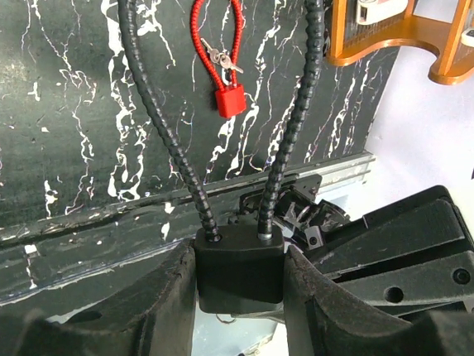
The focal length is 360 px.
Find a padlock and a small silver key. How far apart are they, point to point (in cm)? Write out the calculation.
Padlock: at (231, 101), depth ≈ 42.0 cm
Small silver key: at (227, 62), depth ≈ 40.4 cm
Gap across the image ≈ 4.0 cm
Depth gap = 42.0 - 40.4 = 1.6 cm
Straight-line distance = √(gap across the image² + depth gap²) = √(4.0² + 1.6²) = 4.3 cm
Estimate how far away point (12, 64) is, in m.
0.28
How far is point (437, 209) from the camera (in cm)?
18.4
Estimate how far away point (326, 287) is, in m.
0.09
